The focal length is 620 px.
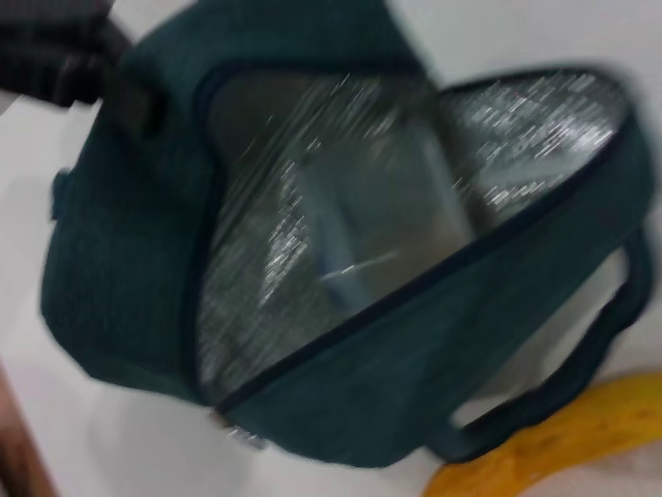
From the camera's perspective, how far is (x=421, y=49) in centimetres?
44.9

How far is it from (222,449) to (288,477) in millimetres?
51

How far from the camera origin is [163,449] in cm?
42.6

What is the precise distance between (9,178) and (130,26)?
190 millimetres

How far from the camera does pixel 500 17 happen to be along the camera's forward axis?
434 millimetres

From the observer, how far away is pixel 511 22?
429mm

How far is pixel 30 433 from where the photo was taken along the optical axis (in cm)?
48.8

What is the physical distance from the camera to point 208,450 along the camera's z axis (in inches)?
16.19

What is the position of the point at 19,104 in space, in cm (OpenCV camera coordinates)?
(-32.8, -15.1, 65.1)

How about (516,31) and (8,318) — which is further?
(8,318)

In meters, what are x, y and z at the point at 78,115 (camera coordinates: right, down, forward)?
(-0.250, -0.130, 0.608)

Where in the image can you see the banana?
[559, 446]

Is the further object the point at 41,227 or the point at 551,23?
the point at 41,227

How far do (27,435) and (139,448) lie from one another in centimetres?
11.3

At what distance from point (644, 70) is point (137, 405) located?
0.402m

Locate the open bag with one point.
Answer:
[341,415]

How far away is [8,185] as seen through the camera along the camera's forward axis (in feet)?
2.010

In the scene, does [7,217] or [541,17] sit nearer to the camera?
[541,17]

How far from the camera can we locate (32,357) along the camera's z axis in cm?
51.6
